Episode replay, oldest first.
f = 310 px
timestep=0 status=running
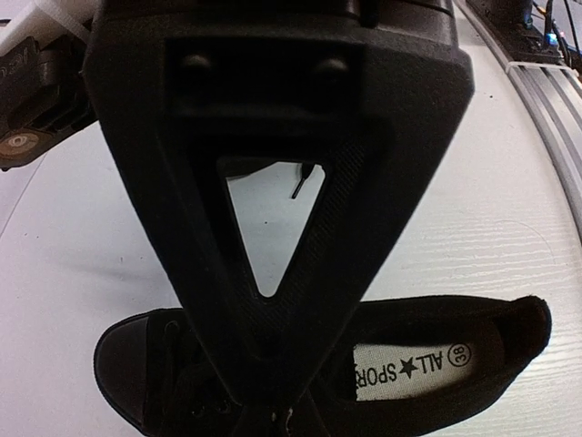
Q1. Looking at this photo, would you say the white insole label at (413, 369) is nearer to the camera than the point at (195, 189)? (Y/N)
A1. N.

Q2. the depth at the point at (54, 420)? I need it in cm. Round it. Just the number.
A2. 18

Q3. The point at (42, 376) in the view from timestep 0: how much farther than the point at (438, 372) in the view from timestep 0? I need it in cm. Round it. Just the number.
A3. 7

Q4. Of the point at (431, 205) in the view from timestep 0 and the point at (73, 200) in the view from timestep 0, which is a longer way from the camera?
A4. point at (73, 200) in the view from timestep 0

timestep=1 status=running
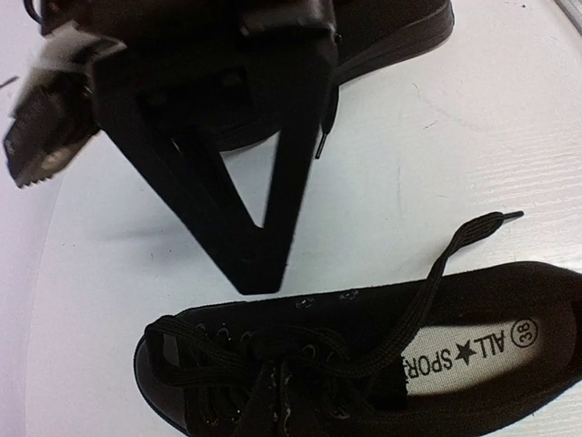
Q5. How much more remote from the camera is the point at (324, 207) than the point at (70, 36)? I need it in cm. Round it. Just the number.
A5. 11

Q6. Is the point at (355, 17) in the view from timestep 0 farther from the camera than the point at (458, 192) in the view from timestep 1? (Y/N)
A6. N.

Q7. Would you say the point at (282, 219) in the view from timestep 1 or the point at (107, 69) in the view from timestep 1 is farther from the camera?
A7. point at (282, 219) in the view from timestep 1

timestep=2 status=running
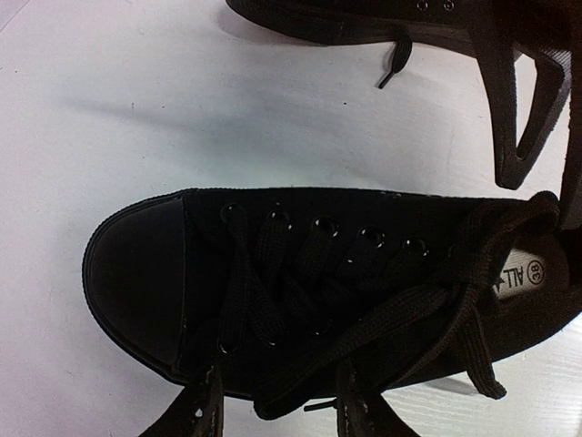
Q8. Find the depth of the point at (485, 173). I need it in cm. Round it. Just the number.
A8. 16

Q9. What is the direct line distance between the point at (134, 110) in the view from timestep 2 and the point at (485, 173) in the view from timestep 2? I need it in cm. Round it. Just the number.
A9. 23

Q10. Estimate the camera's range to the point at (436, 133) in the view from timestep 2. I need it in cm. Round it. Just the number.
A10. 17

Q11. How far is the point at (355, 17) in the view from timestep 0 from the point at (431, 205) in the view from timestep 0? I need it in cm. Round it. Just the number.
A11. 19

